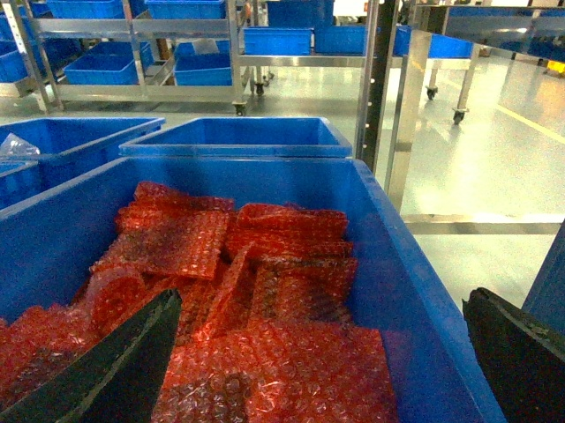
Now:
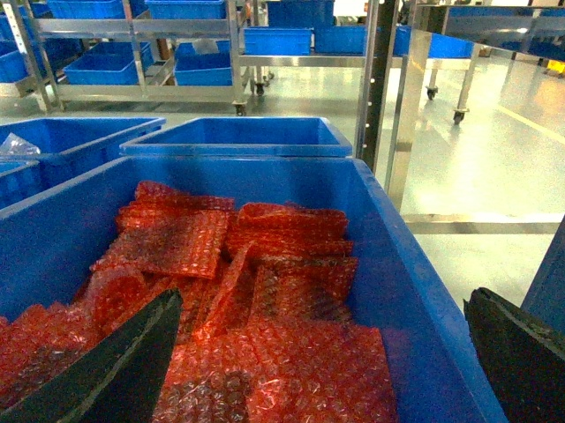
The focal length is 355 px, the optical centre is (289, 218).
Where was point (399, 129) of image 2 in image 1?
[399, 129]
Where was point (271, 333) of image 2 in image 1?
[271, 335]
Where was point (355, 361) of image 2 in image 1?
[355, 363]
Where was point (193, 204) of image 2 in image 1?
[193, 205]
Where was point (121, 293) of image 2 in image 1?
[120, 293]
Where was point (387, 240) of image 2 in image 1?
[387, 241]
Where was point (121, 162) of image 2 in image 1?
[120, 163]
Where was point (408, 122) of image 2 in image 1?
[408, 122]
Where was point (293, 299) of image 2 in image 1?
[293, 300]
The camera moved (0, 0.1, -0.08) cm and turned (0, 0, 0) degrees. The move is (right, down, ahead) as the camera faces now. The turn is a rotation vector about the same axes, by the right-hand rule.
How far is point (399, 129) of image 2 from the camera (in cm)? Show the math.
Match in image 1: (399, 129)
Lens distortion: small
With the camera's turn undone = (399, 129) rotated by (0, 0, 0) degrees = (399, 129)
Shift in x = 399 - 399 = 0 px, too small to triangulate
Depth by eye: about 75.1 cm
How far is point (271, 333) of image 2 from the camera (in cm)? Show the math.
Match in image 1: (271, 335)
Lens distortion: small
With the camera's turn undone = (271, 335) rotated by (0, 0, 0) degrees = (271, 335)
Shift in y = 335 - 333 = 2 px, too small to triangulate
Depth by eye: about 25.8 cm
